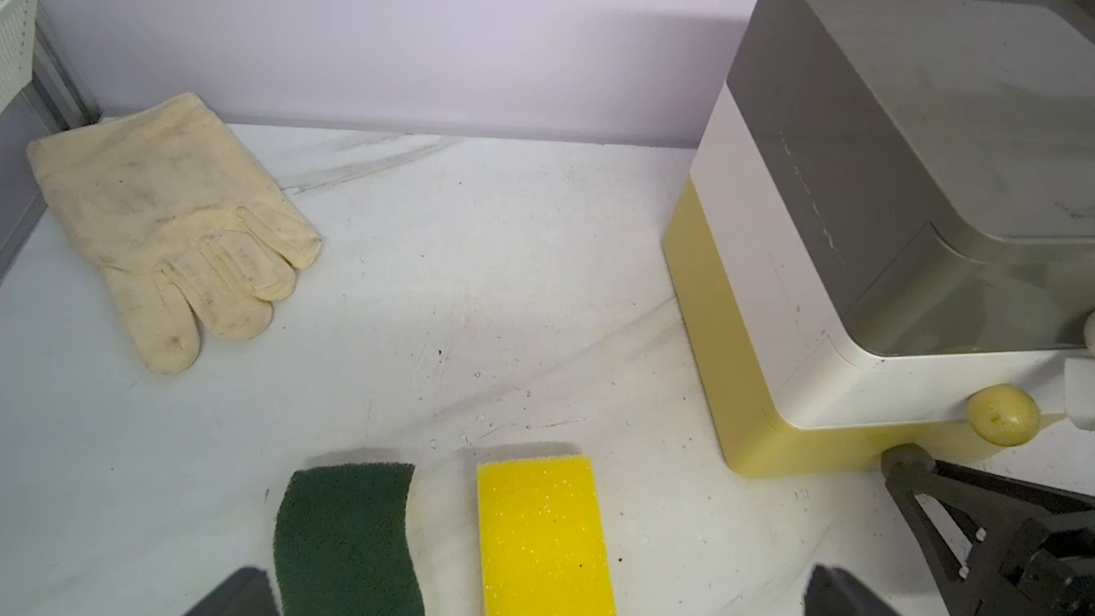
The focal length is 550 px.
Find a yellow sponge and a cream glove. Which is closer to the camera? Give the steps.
Yellow sponge: at (551, 615), depth ≈ 28.0 cm
Cream glove: at (167, 203), depth ≈ 41.5 cm
Compare the depths: 28.0 < 41.5
Closer to the camera: yellow sponge
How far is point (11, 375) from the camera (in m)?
0.34
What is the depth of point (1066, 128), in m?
0.25
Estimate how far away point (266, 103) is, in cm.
51.6
